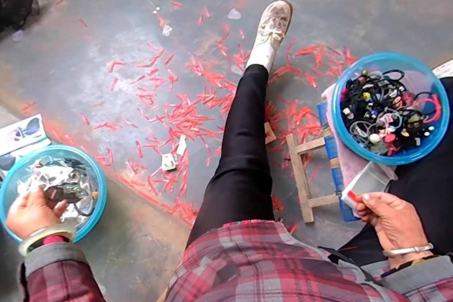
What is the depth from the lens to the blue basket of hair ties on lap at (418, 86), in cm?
50.8
